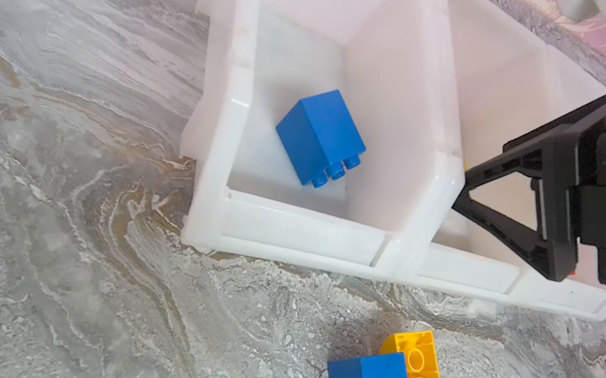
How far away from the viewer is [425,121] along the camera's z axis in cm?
23.6

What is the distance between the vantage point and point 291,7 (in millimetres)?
305

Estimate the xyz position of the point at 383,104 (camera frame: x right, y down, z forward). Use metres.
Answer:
(0.050, -0.047, 0.274)

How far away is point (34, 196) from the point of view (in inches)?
7.67

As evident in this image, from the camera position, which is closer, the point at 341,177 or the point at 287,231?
the point at 287,231

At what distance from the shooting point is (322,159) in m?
0.25

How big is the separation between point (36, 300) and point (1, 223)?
1.33 inches

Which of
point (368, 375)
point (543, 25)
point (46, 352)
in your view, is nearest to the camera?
point (46, 352)

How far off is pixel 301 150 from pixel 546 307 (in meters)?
0.22

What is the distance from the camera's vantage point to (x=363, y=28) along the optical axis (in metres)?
0.32

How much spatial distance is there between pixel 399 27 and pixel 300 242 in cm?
14.6

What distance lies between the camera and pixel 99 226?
0.669 feet

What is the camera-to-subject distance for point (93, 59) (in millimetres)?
233

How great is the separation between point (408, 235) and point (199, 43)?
16.1 centimetres

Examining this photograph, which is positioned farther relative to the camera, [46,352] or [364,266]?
[364,266]

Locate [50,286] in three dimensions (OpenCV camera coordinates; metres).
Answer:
(-0.109, 0.040, 0.184)

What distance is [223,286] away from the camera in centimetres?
22.3

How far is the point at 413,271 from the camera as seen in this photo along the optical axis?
246 mm

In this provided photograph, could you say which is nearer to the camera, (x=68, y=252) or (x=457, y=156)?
(x=68, y=252)

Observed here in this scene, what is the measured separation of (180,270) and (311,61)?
168 mm

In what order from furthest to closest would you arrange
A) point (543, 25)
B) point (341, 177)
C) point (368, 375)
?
point (543, 25), point (341, 177), point (368, 375)

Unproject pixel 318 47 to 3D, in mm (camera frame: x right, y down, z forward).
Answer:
(12, -90, 319)

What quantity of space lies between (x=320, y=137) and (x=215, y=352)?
12.3 cm
